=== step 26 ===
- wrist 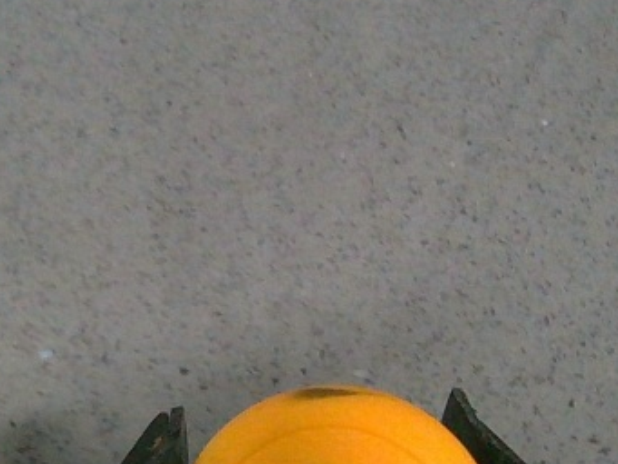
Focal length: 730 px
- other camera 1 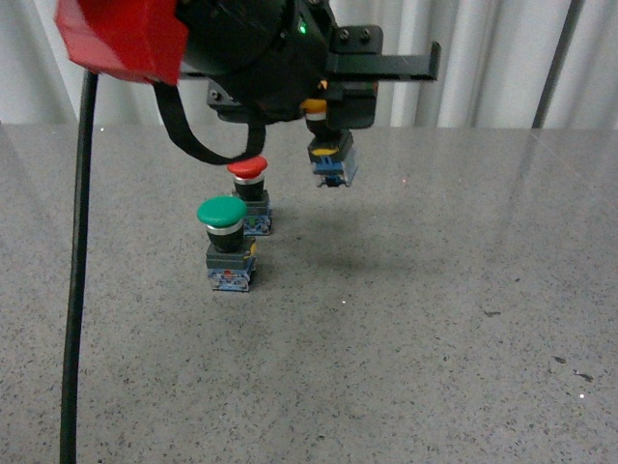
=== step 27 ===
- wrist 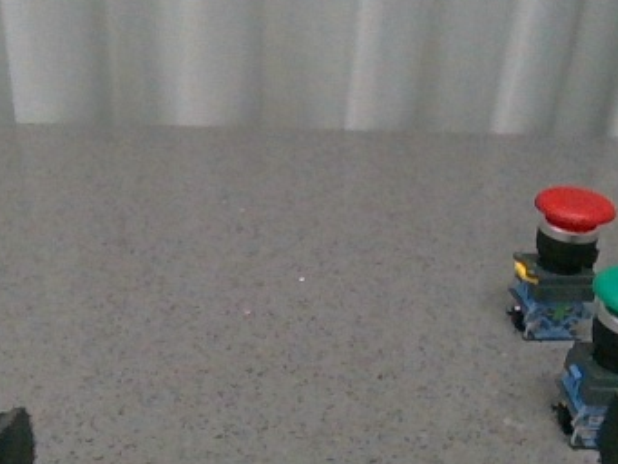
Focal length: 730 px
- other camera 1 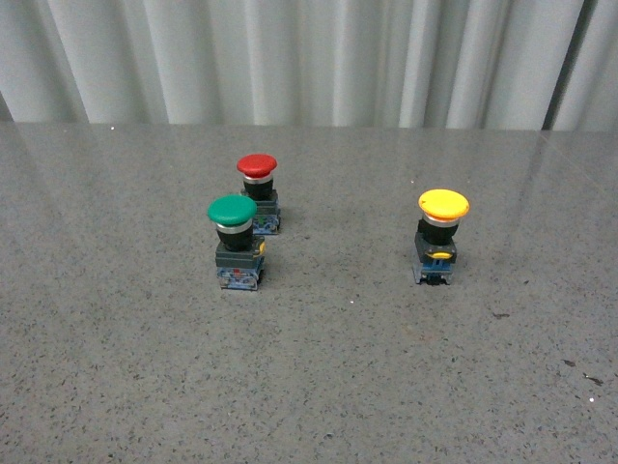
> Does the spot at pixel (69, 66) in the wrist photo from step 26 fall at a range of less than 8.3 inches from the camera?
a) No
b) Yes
a
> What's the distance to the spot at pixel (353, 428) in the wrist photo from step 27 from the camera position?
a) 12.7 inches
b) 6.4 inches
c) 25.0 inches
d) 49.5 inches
a
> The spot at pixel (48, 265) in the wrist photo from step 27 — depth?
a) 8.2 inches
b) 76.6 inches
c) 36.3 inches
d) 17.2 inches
d
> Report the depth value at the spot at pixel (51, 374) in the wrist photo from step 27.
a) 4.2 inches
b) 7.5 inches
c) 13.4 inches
c
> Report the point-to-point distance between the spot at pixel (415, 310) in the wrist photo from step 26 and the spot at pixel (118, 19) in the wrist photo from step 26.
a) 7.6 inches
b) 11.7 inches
a
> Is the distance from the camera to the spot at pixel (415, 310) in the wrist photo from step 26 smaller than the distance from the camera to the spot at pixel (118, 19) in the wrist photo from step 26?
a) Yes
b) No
a
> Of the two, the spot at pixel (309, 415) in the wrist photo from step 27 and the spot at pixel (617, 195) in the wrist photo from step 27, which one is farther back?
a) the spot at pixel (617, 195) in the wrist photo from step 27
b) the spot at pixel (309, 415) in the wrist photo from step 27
a
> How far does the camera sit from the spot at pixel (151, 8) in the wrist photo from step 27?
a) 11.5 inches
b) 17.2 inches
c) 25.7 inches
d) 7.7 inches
c
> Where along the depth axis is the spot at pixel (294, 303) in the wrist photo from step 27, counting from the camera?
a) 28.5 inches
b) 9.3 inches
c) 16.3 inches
c
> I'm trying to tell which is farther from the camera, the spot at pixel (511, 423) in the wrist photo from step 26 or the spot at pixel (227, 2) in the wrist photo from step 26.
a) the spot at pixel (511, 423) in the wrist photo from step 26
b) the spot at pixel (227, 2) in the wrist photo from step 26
b
